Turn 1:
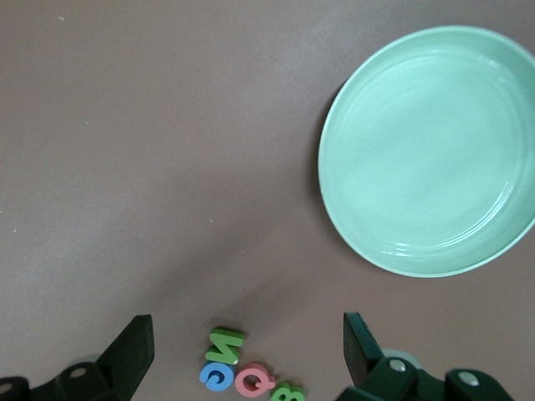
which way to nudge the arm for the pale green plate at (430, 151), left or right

Right.

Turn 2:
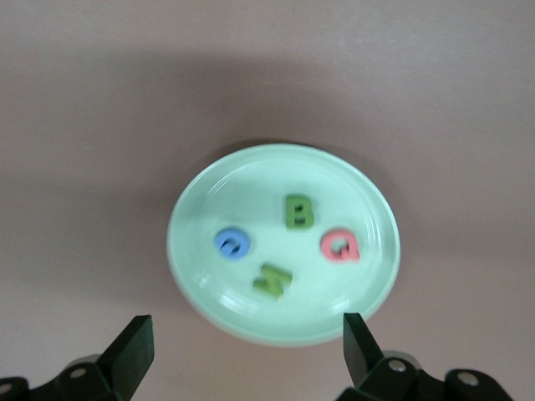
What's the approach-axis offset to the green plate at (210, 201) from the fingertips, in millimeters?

131 millimeters.

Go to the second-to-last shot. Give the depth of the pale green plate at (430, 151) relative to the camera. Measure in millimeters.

277 millimeters.

